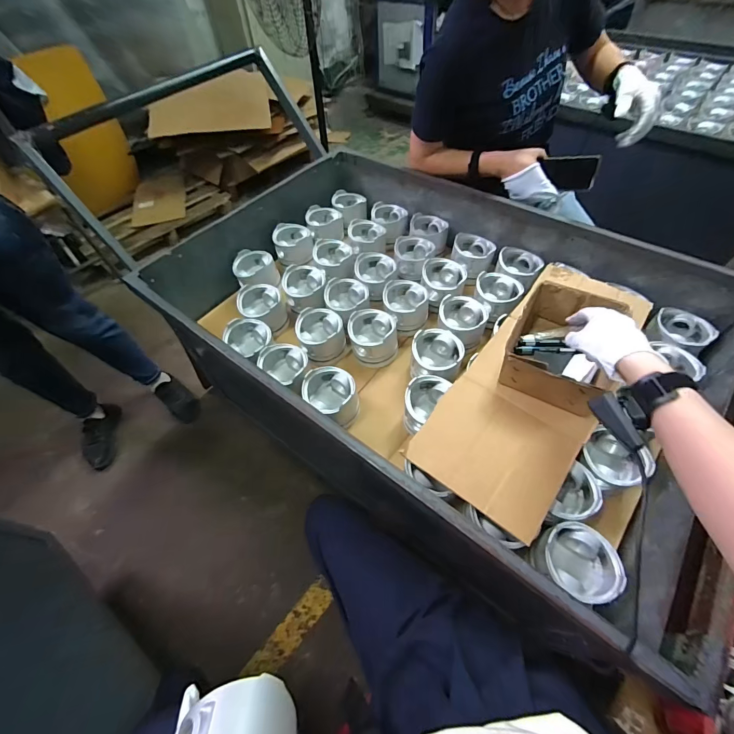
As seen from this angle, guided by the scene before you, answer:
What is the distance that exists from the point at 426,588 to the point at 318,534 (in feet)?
0.66

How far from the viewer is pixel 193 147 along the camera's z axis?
205.0cm

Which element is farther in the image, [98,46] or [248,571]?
[98,46]

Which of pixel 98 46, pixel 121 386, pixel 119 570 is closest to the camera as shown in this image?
pixel 119 570

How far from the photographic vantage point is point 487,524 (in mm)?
556

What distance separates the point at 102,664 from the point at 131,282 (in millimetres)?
725

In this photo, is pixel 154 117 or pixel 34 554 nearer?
pixel 34 554

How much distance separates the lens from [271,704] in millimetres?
328

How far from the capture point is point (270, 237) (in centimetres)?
98.5

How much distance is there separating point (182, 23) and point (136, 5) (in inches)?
8.94

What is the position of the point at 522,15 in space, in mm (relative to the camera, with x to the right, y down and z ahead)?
(311, -702, 723)

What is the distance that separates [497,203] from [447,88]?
0.906ft

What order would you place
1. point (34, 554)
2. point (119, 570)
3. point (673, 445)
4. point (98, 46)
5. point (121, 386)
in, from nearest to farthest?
point (673, 445)
point (34, 554)
point (119, 570)
point (121, 386)
point (98, 46)

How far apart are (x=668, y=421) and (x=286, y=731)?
47.5 cm

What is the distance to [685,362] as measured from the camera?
0.70m

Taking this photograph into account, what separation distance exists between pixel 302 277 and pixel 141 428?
2.822 ft

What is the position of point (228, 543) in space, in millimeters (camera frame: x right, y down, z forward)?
(-419, 534, 1093)

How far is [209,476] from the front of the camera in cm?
124.6

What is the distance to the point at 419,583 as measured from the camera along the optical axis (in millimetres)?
540

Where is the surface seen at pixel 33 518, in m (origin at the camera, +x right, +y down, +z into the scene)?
(-0.974, 0.443, 1.057)

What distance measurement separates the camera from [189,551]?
1.09 meters

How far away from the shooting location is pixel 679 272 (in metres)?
0.76

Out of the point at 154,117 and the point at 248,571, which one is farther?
the point at 154,117
